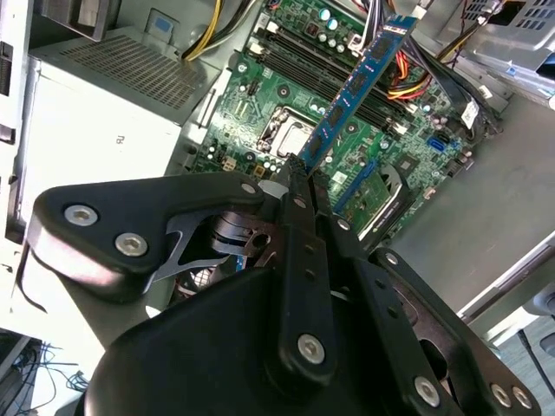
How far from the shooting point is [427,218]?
0.369m

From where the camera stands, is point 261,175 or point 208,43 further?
point 261,175

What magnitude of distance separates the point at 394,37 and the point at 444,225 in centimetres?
24.4

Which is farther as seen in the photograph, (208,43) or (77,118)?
(208,43)

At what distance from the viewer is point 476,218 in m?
0.308

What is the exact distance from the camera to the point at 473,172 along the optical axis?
13.10 inches

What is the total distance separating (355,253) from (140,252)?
0.224ft

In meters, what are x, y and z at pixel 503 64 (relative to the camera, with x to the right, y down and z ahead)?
(0.142, -0.088, 0.212)

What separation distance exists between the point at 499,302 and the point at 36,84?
317 millimetres

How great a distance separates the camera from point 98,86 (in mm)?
182

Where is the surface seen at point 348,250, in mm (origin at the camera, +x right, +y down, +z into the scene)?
(23, 14, 111)

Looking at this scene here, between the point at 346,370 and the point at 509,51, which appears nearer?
the point at 346,370

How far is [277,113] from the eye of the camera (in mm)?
326

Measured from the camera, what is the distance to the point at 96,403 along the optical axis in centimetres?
4.8

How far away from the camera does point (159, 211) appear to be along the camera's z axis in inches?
3.35

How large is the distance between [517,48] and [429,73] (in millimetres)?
54

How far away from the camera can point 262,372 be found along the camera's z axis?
0.204 feet

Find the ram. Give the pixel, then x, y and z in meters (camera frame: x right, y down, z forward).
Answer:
(356,83), at (0.037, -0.057, 0.158)
